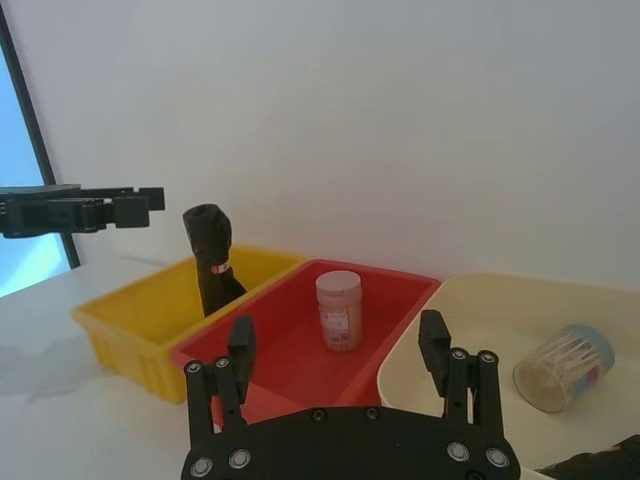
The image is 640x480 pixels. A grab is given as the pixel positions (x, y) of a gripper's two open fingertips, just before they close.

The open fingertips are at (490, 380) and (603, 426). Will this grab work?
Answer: No

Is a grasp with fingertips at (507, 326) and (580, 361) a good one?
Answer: No

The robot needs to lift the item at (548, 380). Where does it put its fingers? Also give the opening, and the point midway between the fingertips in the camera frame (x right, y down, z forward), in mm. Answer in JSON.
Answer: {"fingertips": [[517, 356], [625, 391]], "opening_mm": 85, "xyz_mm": [226, 122, 358]}

